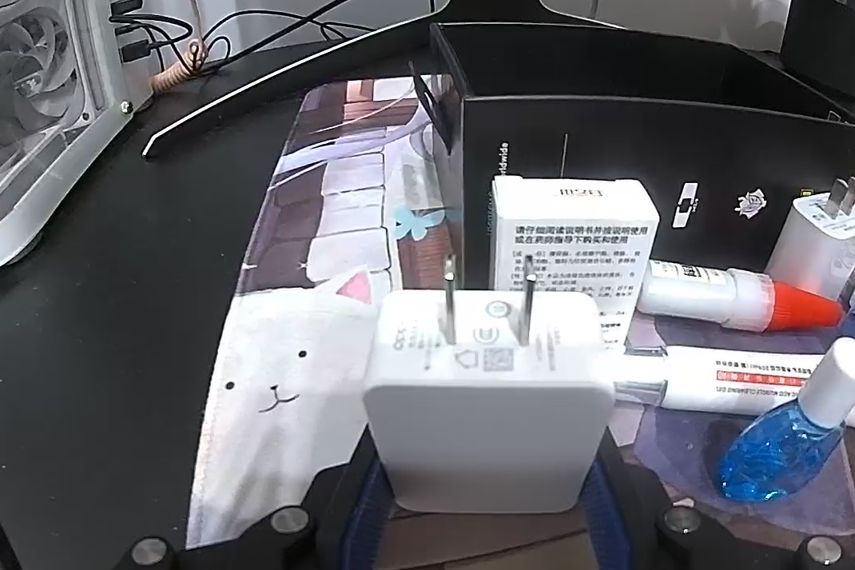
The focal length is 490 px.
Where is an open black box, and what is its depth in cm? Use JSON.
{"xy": [651, 152], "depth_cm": 14.5}
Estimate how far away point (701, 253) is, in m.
0.18
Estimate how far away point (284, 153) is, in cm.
26.2
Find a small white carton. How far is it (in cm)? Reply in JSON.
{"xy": [571, 248], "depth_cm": 12.1}
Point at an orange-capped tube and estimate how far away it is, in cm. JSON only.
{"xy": [731, 292], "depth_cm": 15.4}
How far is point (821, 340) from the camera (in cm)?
16.1
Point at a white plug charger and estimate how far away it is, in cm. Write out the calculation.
Position in the image: (487, 408)
Edges: (363, 401), (614, 401)
Span in the image = 614 - 363 = 251 px
Real span ≈ 4.4 cm
Distance from the camera = focal length * real span / span in the image = 490 * 4.4 / 251 = 8.6 cm
